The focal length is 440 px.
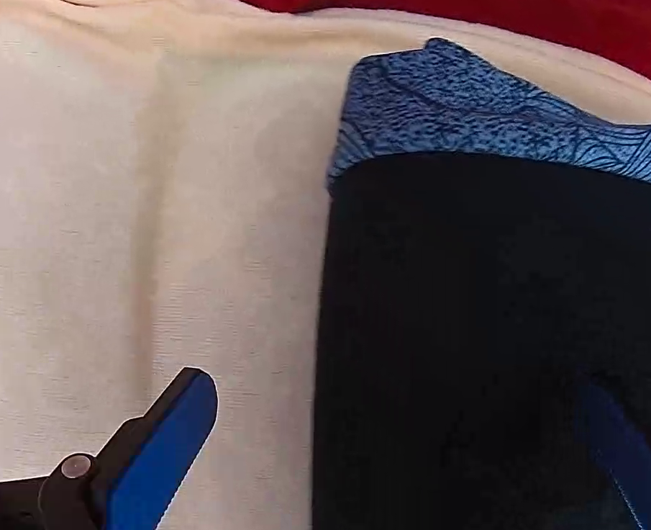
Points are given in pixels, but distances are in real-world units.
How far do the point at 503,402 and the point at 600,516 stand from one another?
0.052 metres

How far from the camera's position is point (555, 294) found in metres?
0.115

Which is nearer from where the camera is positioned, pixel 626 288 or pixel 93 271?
pixel 626 288

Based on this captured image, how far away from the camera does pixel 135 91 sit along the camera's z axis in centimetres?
17.1

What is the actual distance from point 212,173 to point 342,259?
3.02 inches

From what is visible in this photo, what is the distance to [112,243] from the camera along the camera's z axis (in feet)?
0.538

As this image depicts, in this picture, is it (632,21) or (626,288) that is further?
(632,21)

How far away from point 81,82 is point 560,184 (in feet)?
0.642

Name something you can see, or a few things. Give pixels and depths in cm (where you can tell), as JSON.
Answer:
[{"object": "blue patterned waistband", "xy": [539, 127]}, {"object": "cream towel", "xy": [35, 221], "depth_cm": 15.6}, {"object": "black pants", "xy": [524, 329], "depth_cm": 11.3}]

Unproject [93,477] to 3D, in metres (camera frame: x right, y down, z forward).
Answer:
(-0.046, 0.041, 0.070)

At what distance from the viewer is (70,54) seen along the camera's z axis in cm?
16.3

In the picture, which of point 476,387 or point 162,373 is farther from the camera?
point 162,373

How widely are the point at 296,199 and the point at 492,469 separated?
0.121 metres

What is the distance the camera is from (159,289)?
168 millimetres

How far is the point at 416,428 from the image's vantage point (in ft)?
0.359

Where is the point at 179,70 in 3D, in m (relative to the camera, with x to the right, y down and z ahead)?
(-0.068, -0.085, 0.178)

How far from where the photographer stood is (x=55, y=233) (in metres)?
0.158

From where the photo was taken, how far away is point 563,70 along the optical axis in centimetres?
18.7
